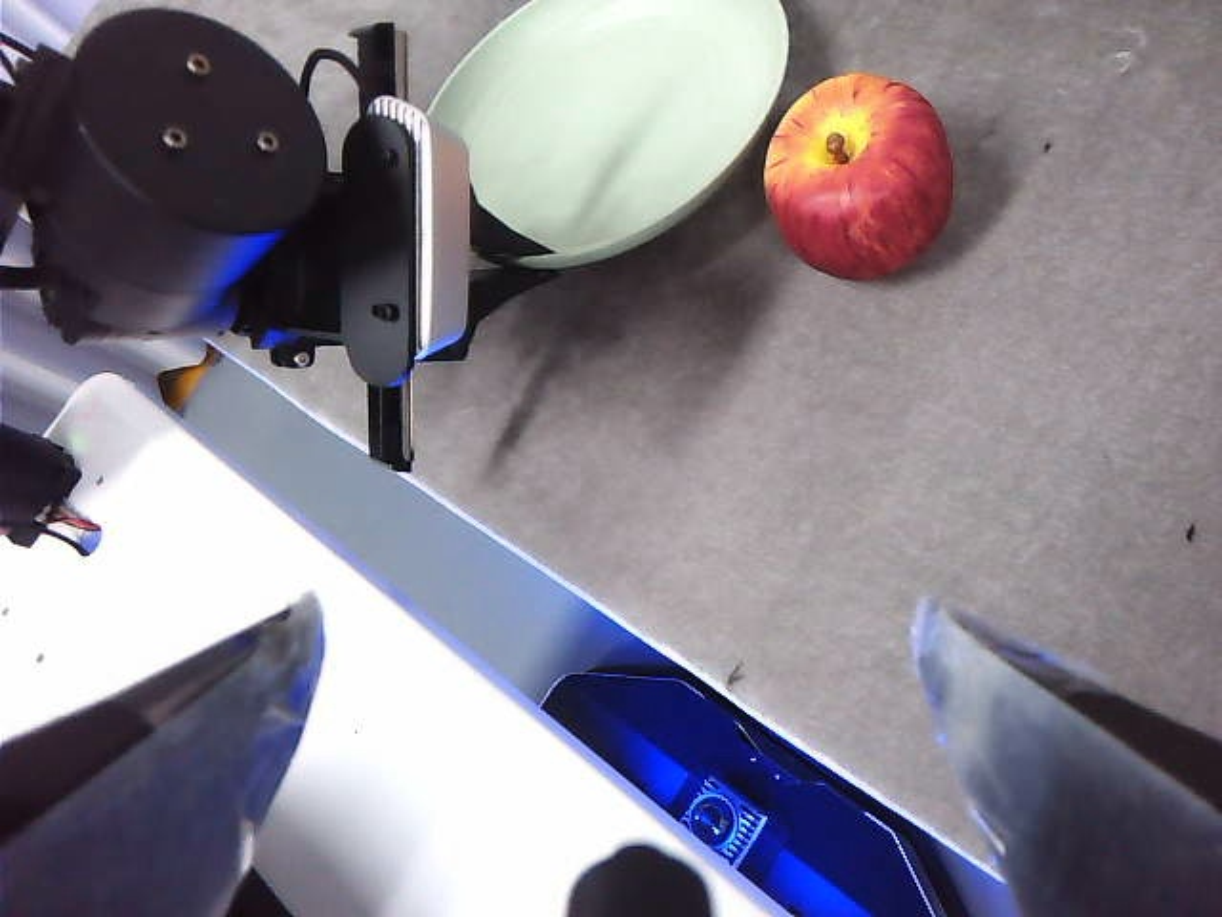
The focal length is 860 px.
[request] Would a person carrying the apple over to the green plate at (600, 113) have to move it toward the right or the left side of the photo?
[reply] Left.
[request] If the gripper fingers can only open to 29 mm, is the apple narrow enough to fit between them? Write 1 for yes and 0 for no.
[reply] 0
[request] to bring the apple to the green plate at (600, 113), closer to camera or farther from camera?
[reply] Farther.
